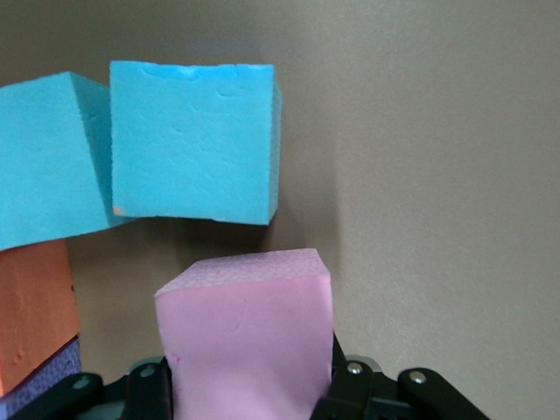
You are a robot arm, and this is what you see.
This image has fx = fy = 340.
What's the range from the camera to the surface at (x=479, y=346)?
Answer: about 18.9 centimetres
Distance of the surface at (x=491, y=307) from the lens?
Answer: about 18.6 centimetres
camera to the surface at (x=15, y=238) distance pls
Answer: about 13.3 centimetres
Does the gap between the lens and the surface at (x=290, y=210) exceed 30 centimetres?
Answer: nope
